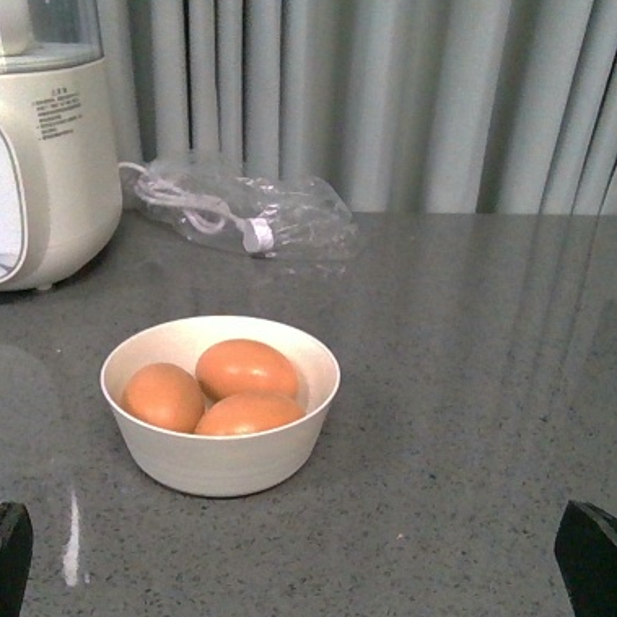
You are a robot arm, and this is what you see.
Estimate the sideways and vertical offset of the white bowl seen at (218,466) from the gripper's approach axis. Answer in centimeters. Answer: It's 1.4 centimeters left and 10.9 centimeters down.
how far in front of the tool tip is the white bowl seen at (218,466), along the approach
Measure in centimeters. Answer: Close to 15.4 centimeters.
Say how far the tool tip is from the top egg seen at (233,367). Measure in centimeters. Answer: About 24.5 centimeters straight-line.
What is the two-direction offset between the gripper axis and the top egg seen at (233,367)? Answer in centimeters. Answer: The gripper should go 0.7 centimeters left and 9.9 centimeters down.
